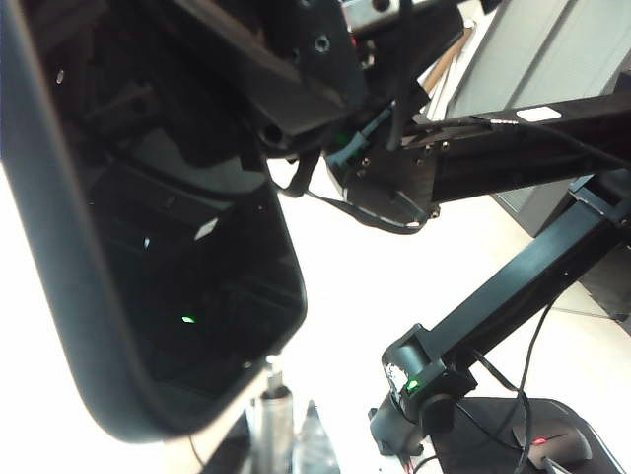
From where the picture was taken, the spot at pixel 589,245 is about 1.3 ft away.
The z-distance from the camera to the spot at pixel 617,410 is 7.7 ft.
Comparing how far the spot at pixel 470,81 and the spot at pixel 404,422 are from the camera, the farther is the spot at pixel 470,81.
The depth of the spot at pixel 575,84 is 10.4 ft.
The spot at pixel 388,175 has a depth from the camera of 1.0 ft.
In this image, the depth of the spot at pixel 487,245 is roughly 10.2 ft.
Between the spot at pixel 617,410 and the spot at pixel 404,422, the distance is 8.1 ft.
